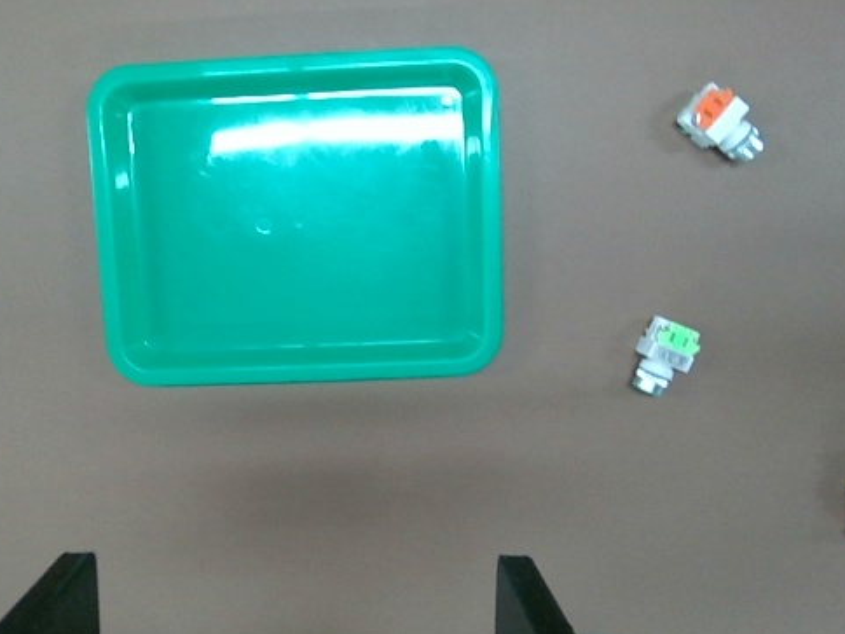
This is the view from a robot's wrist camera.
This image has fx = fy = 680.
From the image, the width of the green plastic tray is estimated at 12.8 in.
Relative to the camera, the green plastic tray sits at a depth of 22.6 in.
